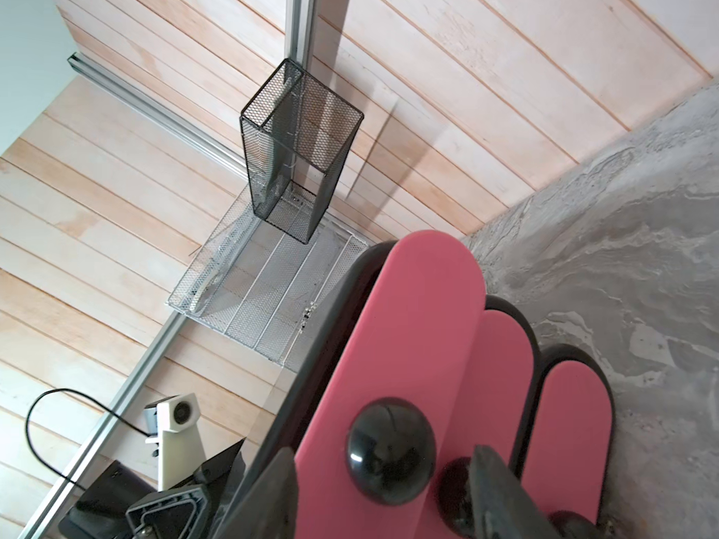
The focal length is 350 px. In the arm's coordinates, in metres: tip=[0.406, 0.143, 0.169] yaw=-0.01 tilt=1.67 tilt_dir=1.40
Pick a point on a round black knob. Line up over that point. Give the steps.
Round black knob: pixel (581, 536)
Where the gripper would land: below the picture
Gap right in the picture ~ -0.021 m
Gap up in the picture ~ 0.048 m
Picture right, in the arm's axes = (cos(yaw), sin(yaw)) = (cos(-0.01), sin(-0.01)) = (1.000, -0.010)
Picture up, in the arm's axes = (-sin(yaw), cos(yaw)) = (0.010, 1.000)
Move = gap right * picture right + gap up * picture up = -0.021 * (1.000, -0.010) + 0.048 * (0.010, 1.000) = (-0.021, 0.048) m
Target = tip + move = (0.406, 0.143) + (-0.021, 0.048) = (0.385, 0.191) m
Distance to move = sqrt((-0.021)**2 + 0.048**2) = 0.052 m
Lined up before moving (within 0.02 m)? 0.052 >= 0.02, so no
